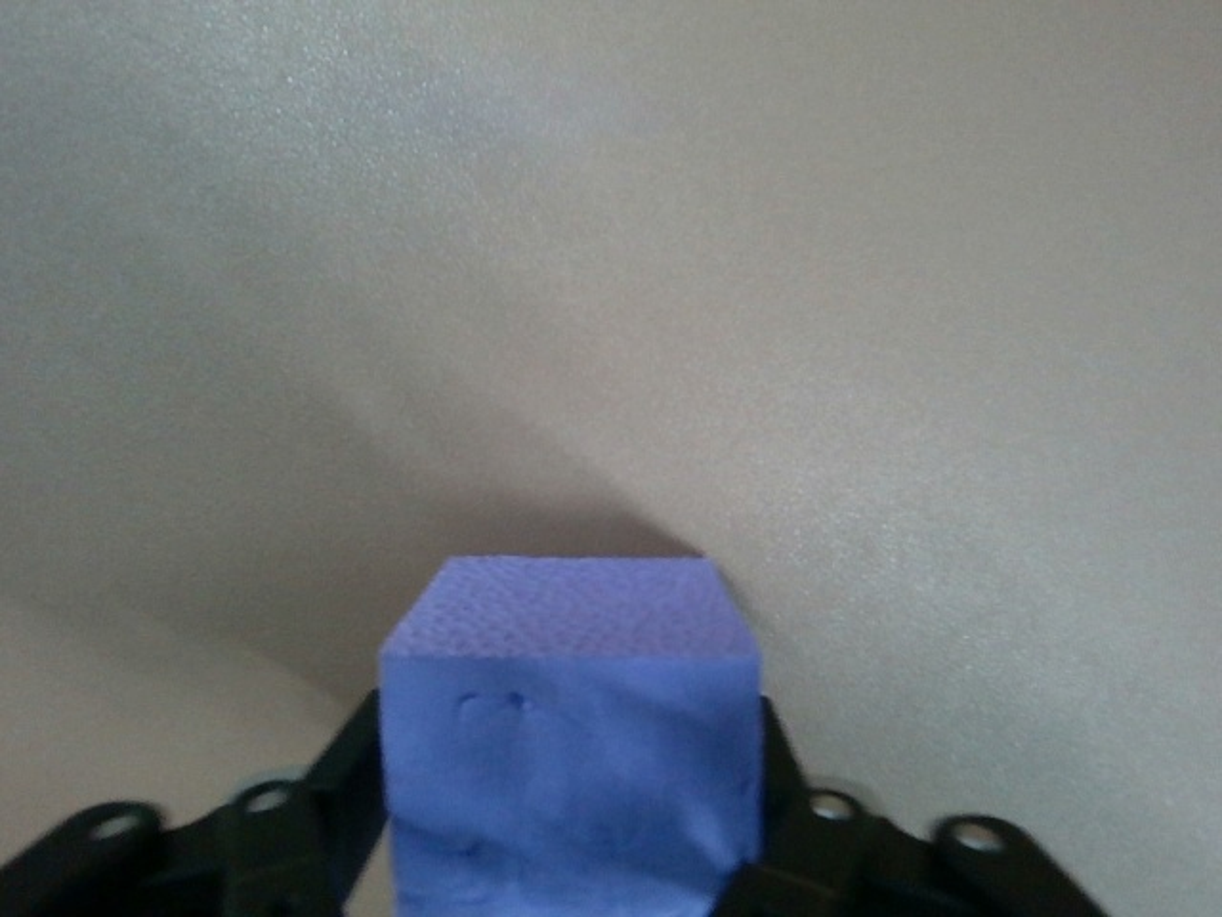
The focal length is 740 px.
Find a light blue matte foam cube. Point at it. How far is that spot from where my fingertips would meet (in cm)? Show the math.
Where the fingertips would meet: pixel (570, 746), depth ≈ 16.4 cm
Light blue matte foam cube: pixel (575, 726), depth ≈ 10.7 cm
Ahead = object depth - fingertip depth = 10.7 - 16.4 = -5.7 cm
Right of the fingertips ≈ 0.4 cm
Down from the fingertips ≈ -2.5 cm
Straight-line distance = √(ahead² + right² + down²) = √((-5.7)² + 0.4² + (-2.5)²) = 6.2 cm
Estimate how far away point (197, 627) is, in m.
0.165
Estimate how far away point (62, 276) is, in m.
0.153
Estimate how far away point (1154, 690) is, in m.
0.173
